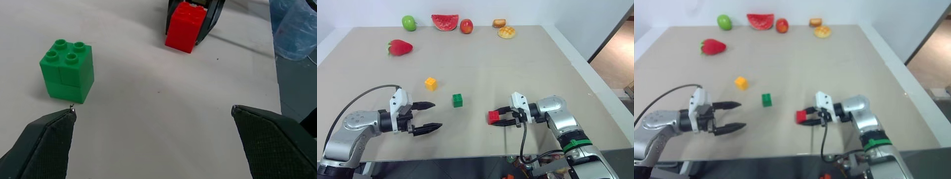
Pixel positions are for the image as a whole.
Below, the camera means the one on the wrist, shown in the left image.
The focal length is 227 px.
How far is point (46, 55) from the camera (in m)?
0.162
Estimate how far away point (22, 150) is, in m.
0.065
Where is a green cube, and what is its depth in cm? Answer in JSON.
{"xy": [67, 71], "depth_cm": 16.2}
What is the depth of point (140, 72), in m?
0.224
